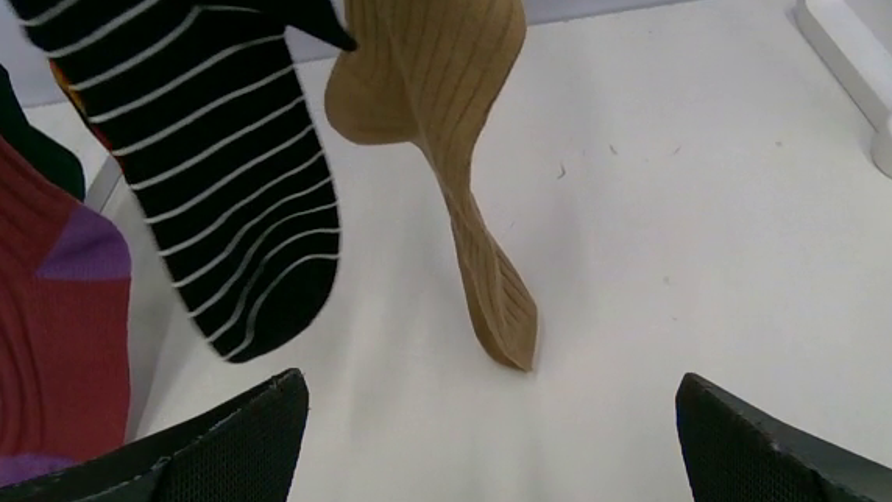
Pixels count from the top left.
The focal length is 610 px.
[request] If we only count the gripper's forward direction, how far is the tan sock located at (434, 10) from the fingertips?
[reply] 10.6 cm
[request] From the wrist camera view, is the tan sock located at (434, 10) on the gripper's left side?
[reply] yes
